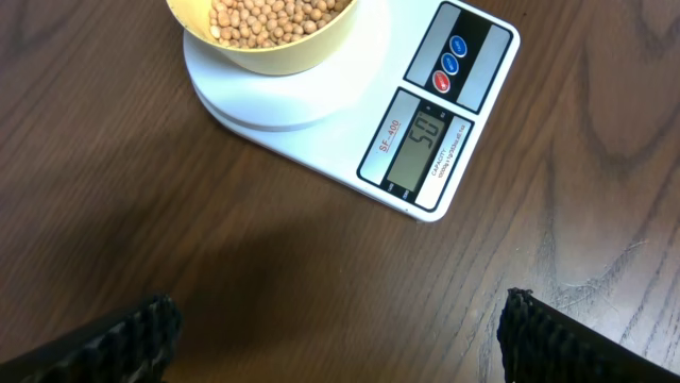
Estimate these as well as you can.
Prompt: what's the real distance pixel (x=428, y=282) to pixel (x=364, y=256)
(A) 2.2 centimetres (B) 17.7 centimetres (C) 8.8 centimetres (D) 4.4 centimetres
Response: (D) 4.4 centimetres

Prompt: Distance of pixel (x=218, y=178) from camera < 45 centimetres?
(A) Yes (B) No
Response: (A) Yes

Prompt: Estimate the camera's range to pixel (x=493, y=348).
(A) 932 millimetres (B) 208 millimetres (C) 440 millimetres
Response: (B) 208 millimetres

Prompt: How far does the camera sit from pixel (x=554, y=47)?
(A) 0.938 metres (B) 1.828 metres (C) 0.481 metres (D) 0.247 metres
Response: (D) 0.247 metres

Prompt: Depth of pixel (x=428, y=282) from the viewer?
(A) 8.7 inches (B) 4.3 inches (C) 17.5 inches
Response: (A) 8.7 inches

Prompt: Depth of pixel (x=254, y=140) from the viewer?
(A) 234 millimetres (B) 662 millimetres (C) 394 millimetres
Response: (A) 234 millimetres

